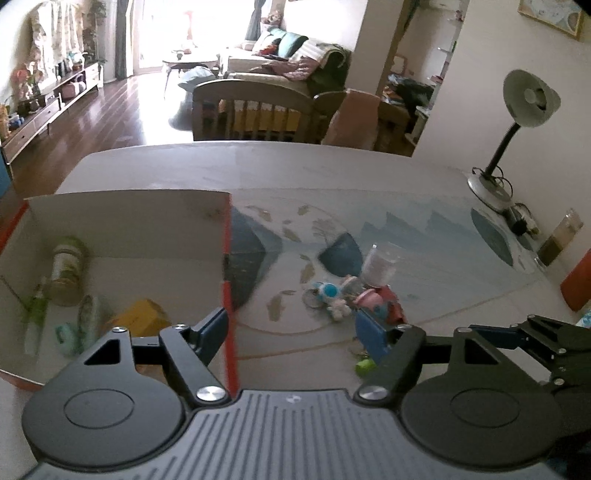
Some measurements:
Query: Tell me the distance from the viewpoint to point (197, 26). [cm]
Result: 321.2
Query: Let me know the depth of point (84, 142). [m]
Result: 1.914
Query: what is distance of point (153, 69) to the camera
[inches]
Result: 139.9
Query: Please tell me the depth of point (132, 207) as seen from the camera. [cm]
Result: 27.4
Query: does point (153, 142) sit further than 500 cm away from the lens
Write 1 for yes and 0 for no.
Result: 0
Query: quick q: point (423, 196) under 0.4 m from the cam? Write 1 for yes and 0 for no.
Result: 0
